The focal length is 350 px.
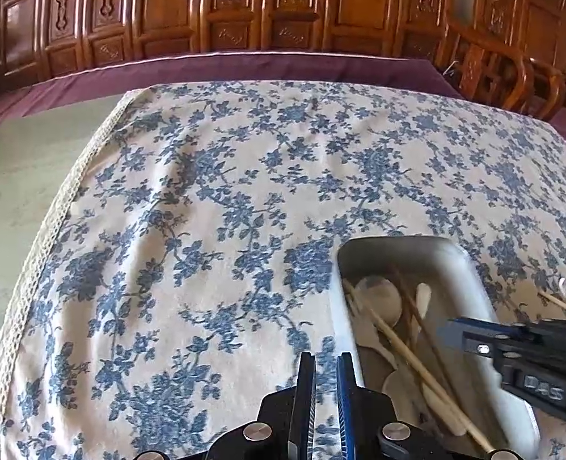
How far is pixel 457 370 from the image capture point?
0.25m

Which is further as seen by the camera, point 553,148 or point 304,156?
point 553,148

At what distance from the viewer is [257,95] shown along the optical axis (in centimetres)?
59.2

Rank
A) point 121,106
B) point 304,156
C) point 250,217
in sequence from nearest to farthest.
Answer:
point 250,217 < point 304,156 < point 121,106

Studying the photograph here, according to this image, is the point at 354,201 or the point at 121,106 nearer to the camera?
the point at 354,201

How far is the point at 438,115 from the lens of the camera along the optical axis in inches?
23.15

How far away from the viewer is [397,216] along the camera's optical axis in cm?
38.1

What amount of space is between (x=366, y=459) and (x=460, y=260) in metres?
0.26

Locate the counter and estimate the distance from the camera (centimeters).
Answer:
[191,209], 38.1 centimeters

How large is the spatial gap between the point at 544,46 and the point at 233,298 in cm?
164.3

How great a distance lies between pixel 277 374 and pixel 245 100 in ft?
1.50

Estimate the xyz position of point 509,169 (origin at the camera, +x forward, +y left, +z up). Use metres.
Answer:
(0.483, -0.365, 0.112)

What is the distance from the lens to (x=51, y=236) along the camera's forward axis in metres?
0.35

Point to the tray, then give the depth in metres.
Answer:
[347,254], 0.283 metres

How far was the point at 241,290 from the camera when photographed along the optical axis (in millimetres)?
309

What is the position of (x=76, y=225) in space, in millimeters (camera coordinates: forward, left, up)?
(364, 246, 13)

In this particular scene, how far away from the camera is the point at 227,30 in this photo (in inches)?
43.90

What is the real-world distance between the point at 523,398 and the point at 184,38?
1.37 m

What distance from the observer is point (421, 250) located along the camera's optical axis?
0.29 m
